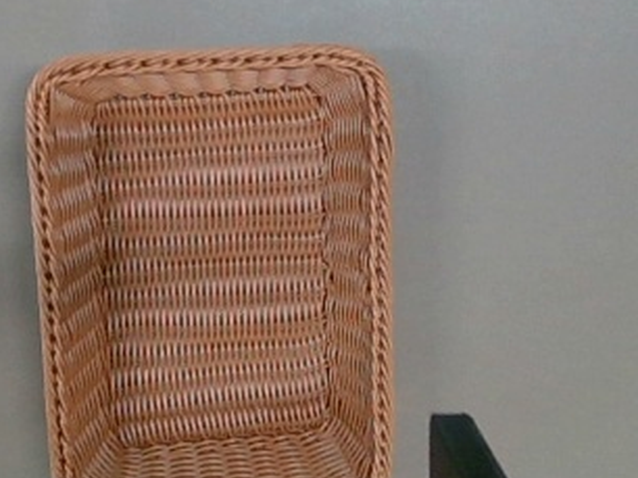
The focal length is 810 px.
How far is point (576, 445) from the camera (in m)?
0.645
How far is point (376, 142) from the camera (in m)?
0.546
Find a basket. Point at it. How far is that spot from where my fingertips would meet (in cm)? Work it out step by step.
Where the fingertips would meet: pixel (193, 430), depth ≈ 16.4 cm
Basket: pixel (211, 184), depth ≈ 60.4 cm
Ahead = object depth - fingertip depth = 60.4 - 16.4 = 44.0 cm
Right of the fingertips ≈ -1.6 cm
Down from the fingertips ≈ -2.4 cm
Straight-line distance = √(ahead² + right² + down²) = √(44.0² + (-1.6)² + (-2.4)²) = 44.1 cm
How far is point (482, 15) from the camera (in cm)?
59.8
